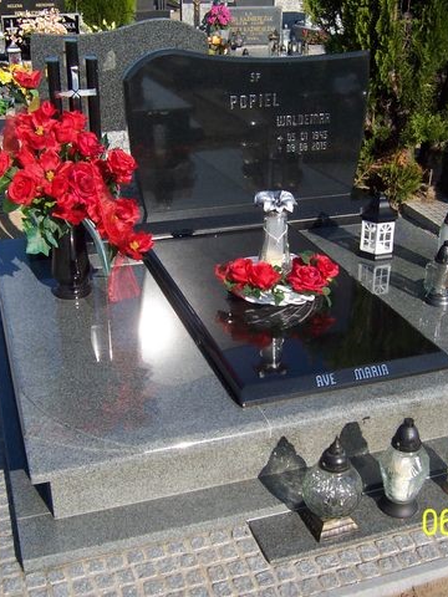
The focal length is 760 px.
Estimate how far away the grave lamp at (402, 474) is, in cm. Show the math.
Edges: (405, 418), (404, 518)
Real size ≈ 27.6 cm
Size in pixels = √((405 - 404)² + (518 - 418)²) = 100 px
Depth = focal length × real size / size in pixels = 760 × 27.6 / 100 = 209.8 cm
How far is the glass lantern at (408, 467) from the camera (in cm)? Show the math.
Edges: (405, 418), (404, 518)
Real size ≈ 27.6 cm
Size in pixels = √((405 - 404)² + (518 - 418)²) = 100 px
Depth = focal length × real size / size in pixels = 760 × 27.6 / 100 = 209.8 cm
